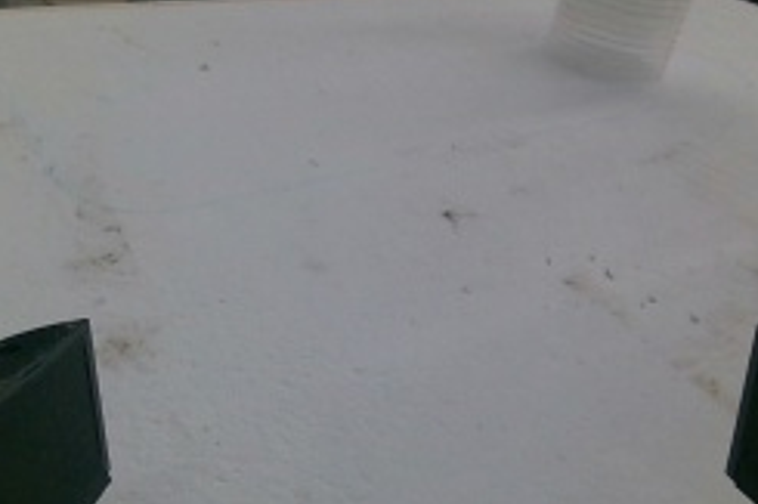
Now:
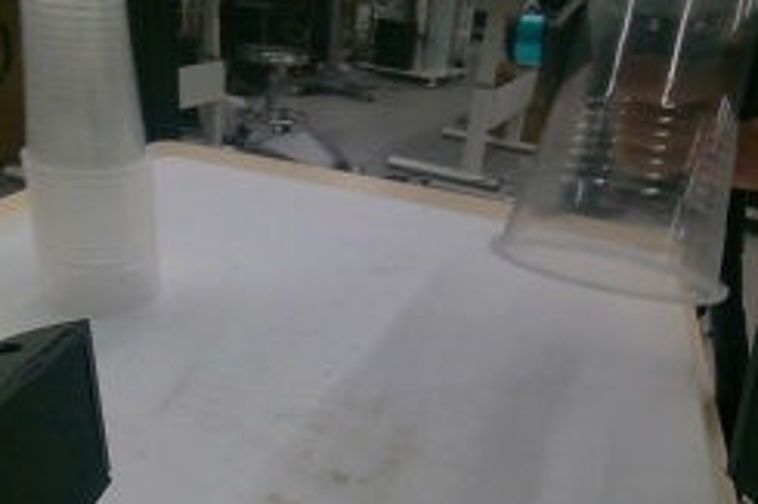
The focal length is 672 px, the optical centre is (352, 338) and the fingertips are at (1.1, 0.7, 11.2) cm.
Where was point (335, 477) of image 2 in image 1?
out of view
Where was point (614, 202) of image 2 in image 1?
out of view
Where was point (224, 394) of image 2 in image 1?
[716, 175]
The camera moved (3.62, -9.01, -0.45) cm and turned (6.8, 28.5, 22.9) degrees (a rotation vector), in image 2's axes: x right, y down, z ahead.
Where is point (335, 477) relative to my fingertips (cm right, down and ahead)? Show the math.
In image 1: out of view, so can't triangulate
Depth by eye ≈ 29.9 cm
Right of the camera = (x - centre x) * depth / focal length = (335 - 352) * 29.9 / 672 = -0.8 cm
Down from the camera = (y - centre y) * depth / focal length = (477 - 338) * 29.9 / 672 = 6.2 cm
Offset = (right, down, depth) - fingertips = (-0.8, 6.2, 29.9) - (1.1, 0.7, 11.2) = (-1.9, 5.5, 18.7) cm
Between the fingers? no
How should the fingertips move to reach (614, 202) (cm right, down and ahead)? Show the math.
In image 1: out of view, so can't triangulate
Depth by eye ≈ 17.5 cm
Right of the camera = (x - centre x) * depth / focal length = (614 - 352) * 17.5 / 672 = 6.8 cm
Down from the camera = (y - centre y) * depth / focal length = (202 - 338) * 17.5 / 672 = -3.5 cm
Offset = (right, down, depth) - fingertips = (6.8, -3.5, 17.5) - (1.1, 0.7, 11.2) = (5.7, -4.2, 6.3) cm
Between the fingers? no
